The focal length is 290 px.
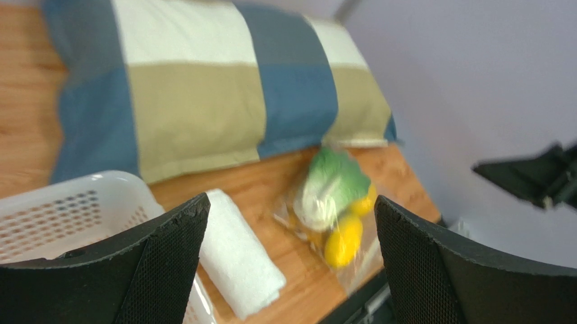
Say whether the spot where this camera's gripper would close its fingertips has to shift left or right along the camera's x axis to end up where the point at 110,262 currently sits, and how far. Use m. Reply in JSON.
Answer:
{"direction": "left", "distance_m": 0.043}

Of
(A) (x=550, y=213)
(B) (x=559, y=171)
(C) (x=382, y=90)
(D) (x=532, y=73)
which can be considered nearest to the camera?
(B) (x=559, y=171)

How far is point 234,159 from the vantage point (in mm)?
495

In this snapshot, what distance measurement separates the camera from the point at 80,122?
0.376 metres

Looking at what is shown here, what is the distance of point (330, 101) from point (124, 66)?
1.122ft

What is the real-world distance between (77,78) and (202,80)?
163 millimetres

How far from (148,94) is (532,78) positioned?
767mm

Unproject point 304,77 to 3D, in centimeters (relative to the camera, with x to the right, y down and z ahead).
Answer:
(2.1, -15.8, 53.0)

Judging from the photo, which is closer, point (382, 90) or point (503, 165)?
point (503, 165)

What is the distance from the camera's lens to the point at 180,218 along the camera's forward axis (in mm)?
112

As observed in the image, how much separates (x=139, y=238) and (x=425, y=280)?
90 mm

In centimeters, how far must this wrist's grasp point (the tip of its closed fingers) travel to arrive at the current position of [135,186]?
27.8

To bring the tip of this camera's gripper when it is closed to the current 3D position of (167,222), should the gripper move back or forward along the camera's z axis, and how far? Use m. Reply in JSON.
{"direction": "back", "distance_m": 0.047}

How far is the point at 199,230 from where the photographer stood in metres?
0.133

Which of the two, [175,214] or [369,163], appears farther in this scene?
[369,163]

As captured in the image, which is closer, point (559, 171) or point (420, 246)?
point (420, 246)

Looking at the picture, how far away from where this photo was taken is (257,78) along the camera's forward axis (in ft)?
1.568

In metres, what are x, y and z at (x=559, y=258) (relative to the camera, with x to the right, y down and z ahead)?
(0.658, 0.230, 0.714)

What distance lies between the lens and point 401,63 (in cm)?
81.4

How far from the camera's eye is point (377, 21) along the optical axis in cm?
81.7

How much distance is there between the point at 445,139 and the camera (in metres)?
0.801

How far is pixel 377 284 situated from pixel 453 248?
22.69 inches

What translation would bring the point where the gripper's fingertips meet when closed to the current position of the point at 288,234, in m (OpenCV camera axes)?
(-0.007, 0.111, 0.395)

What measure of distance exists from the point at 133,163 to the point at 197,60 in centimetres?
17.4

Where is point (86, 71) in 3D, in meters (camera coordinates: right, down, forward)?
(-0.278, -0.126, 0.390)

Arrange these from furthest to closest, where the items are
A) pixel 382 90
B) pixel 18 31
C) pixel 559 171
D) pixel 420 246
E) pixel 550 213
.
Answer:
1. pixel 382 90
2. pixel 550 213
3. pixel 18 31
4. pixel 559 171
5. pixel 420 246

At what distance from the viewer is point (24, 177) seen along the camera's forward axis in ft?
1.257
